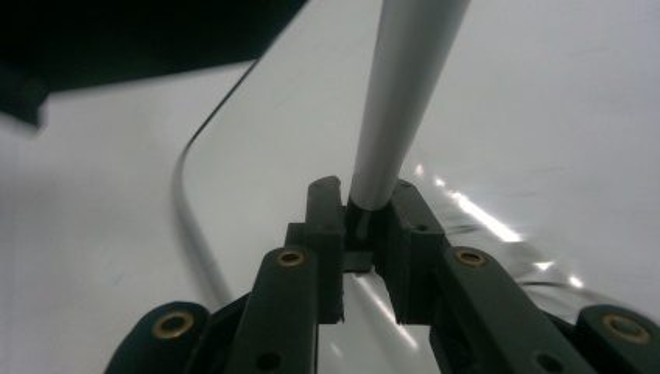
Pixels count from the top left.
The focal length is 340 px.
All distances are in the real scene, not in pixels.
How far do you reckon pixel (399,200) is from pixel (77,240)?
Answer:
0.22 meters.
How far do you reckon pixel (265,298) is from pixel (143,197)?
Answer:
0.23 meters.
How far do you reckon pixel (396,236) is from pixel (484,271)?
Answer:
0.02 meters.
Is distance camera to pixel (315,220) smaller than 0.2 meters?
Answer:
Yes.
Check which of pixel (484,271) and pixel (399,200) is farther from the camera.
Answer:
Pixel (399,200).
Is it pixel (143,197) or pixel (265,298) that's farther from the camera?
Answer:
Pixel (143,197).
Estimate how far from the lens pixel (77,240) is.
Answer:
0.22 meters.
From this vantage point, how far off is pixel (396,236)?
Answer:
0.09 meters.
